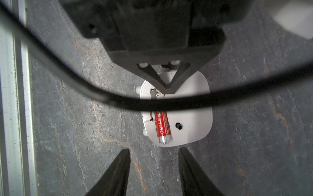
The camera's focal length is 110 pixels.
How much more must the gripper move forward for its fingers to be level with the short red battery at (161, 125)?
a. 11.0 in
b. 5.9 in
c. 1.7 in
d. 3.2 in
c
